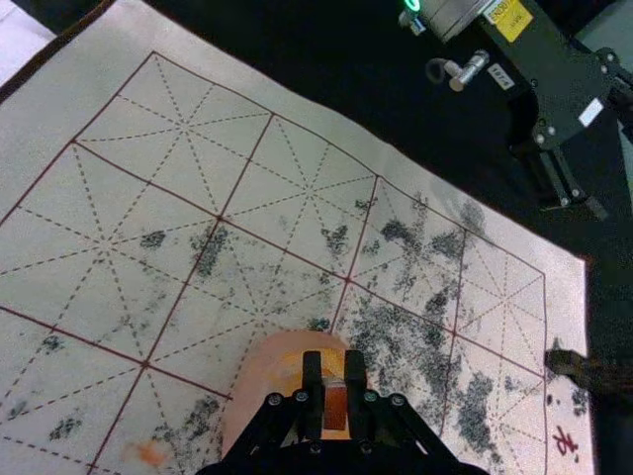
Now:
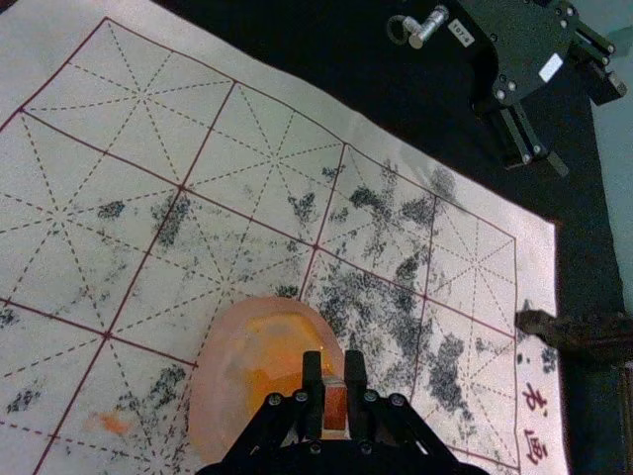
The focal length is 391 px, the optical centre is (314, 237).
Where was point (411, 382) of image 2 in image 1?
[440, 421]
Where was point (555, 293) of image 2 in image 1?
[585, 332]
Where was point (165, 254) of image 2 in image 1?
[203, 285]
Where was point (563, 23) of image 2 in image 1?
[603, 68]
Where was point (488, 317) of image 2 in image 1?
[517, 355]
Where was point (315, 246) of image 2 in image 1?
[346, 279]
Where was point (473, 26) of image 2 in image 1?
[513, 70]
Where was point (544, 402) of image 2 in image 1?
[575, 447]
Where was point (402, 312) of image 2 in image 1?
[431, 348]
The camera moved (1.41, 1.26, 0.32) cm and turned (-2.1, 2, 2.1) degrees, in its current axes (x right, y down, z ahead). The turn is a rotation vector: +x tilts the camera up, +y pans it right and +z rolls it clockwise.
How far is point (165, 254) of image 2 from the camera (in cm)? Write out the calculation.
Same point in image 1: (203, 285)
Lens distortion: small
With the camera's turn undone = (203, 285) rotated by (2.1, -2, -2.1) degrees = (190, 275)
Shift in x = 190 − 165 = 25 px
Pixels from centre = 190 − 314 = -124 px
Depth = (focal length × move right − pixels from centre × move ahead) / shift = (391 × 1.41 − (-124) × 0.32) / 25 = (551.31 − (-39.68)) / 25 = 590.99 / 25 = 23.6 cm
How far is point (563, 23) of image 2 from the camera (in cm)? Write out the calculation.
Same point in image 1: (603, 68)
Lens distortion: small
With the camera's turn undone = (603, 68) rotated by (2.1, -2, -2.1) degrees = (581, 45)
Shift in y = 45 − 23 = 22 px
Pixels from centre = 45 − 237 = -192 px
Depth = (focal length × move down − pixels from centre × move ahead) / shift = (391 × 1.26 − (-192) × 0.32) / 22 = (492.66 − (-61.44)) / 22 = 554.1 / 22 = 25.2 cm
